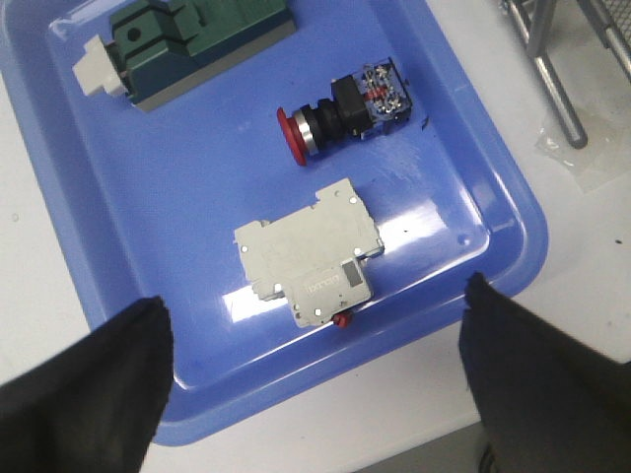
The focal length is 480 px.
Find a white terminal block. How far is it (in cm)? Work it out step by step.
Position in the image: (308, 254)
Edges: (253, 289), (379, 230)
Size in the image = √((379 − 253)² + (289 − 230)²) = 139 px
Physical size ≈ 7.7 cm
Depth = focal length × physical size / size in the image = 480 × 7.7 / 139 = 26.6 cm
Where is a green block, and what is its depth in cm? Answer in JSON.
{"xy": [188, 40], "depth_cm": 29.9}
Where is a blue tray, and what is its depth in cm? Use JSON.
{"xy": [159, 237], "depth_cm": 32.0}
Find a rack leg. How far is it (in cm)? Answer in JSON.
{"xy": [552, 80], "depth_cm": 27.7}
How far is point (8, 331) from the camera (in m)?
0.33
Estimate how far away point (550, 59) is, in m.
0.29
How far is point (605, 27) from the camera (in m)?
0.22
